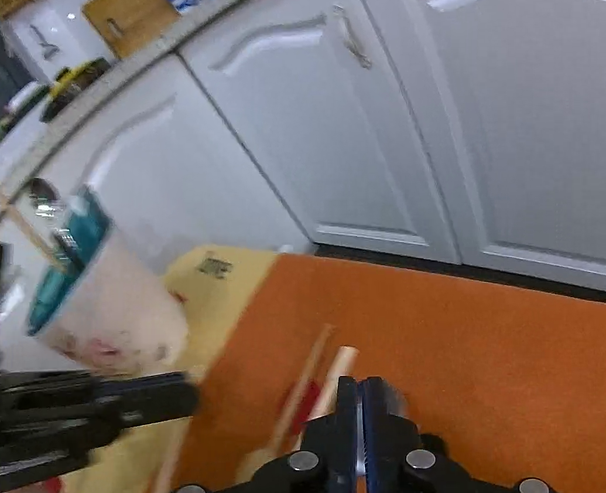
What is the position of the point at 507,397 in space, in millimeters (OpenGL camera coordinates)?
(94, -68, -137)

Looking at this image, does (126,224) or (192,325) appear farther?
(126,224)

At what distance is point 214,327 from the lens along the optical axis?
0.936 feet

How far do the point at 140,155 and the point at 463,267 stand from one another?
0.740m

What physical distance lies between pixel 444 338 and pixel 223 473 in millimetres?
155

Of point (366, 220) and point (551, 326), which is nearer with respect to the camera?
point (551, 326)

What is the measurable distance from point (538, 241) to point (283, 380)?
1.856ft

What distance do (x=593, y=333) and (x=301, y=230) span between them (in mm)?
925

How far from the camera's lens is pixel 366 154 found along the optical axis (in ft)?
2.179

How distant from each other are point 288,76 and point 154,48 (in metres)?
0.306

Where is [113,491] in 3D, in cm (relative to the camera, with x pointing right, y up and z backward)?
(-16.7, -19.1, -21.8)

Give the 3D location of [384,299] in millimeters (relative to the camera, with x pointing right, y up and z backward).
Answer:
(50, -32, -217)

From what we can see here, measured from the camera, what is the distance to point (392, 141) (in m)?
0.599

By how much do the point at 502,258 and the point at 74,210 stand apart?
0.709 metres

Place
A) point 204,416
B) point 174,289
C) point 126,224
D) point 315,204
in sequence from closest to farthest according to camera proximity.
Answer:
point 204,416 → point 174,289 → point 126,224 → point 315,204

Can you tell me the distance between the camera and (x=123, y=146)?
651 millimetres

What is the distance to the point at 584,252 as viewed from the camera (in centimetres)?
49.8

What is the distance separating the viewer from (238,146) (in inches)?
33.58

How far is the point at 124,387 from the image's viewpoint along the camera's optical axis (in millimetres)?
154

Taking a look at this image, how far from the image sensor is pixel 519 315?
0.527 ft

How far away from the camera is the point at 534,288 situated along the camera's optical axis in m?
0.642

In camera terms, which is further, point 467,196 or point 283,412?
point 467,196

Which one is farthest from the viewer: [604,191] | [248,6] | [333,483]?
[248,6]
